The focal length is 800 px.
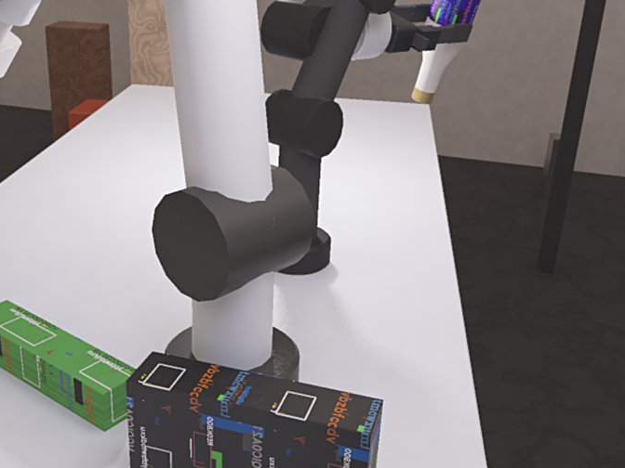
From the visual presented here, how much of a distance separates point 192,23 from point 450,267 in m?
0.50

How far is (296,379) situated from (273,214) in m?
0.16

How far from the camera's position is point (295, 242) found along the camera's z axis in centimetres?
65.8

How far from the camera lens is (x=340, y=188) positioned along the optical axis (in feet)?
3.94

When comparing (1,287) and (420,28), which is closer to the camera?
(1,287)

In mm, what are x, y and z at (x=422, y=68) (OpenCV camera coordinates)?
(154, -232, 1125)

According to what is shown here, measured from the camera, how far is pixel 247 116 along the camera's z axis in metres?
0.61

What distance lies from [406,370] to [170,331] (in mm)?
237

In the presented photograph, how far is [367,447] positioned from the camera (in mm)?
524

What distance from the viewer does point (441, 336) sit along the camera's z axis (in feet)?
2.69

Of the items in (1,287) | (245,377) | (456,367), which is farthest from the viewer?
(1,287)

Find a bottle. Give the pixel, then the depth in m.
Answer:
(444,51), 1.089 m

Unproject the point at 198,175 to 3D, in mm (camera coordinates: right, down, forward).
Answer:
(-88, -46, 620)

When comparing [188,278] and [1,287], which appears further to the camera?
[1,287]

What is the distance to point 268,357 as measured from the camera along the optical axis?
2.292 feet

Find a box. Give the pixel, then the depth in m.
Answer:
(52, 362), 0.671 m

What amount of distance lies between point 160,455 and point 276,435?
0.10 meters

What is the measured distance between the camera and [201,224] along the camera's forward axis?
2.002ft

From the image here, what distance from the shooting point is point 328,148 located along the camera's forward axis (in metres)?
0.89
